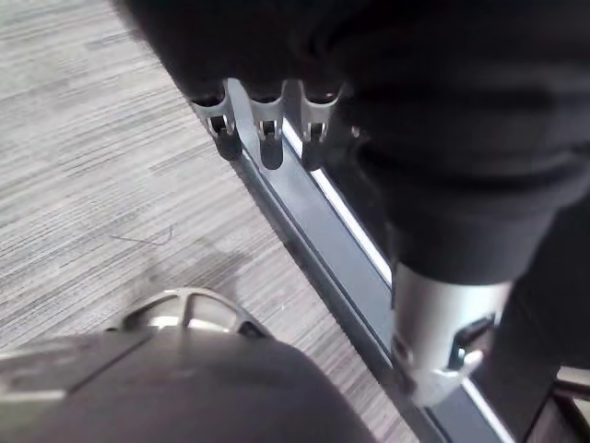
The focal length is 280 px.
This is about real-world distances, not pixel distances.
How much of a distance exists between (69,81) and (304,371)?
0.722 m

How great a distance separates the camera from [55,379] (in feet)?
0.583

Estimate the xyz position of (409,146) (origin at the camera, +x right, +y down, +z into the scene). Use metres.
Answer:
(0.024, -0.018, 0.063)

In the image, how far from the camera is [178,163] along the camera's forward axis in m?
0.584

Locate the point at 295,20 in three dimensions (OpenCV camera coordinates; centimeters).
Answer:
(-0.2, -4.5, 6.2)

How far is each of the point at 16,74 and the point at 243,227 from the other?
1.759 ft

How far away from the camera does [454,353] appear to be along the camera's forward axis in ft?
0.299

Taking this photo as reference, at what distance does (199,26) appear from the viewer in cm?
6.9

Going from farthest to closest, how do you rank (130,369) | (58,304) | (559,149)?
(58,304) → (130,369) → (559,149)

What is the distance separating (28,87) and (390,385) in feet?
3.055

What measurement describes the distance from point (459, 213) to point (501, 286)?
0.095ft

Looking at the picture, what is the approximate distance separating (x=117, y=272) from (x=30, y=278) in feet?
0.414

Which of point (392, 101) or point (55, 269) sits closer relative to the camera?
point (392, 101)

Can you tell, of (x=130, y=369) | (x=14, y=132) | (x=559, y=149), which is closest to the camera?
(x=559, y=149)

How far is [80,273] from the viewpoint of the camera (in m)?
0.484

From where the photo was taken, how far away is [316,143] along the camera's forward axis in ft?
0.519

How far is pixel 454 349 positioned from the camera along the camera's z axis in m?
0.090

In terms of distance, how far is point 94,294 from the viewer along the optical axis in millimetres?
481

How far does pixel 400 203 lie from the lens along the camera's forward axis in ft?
0.239

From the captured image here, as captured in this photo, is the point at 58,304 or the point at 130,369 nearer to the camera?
the point at 130,369

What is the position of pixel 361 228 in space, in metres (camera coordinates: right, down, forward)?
(0.104, -0.001, 0.496)

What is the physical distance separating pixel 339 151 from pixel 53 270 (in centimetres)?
53.6
